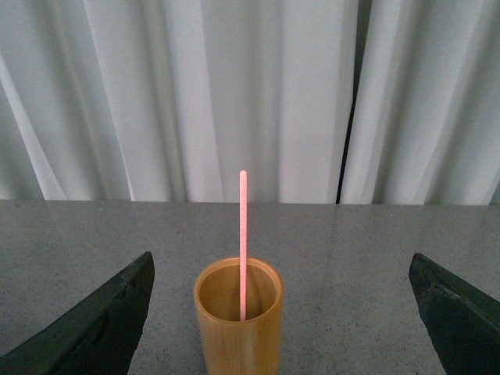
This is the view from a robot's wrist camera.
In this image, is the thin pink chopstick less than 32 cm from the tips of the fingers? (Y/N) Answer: Y
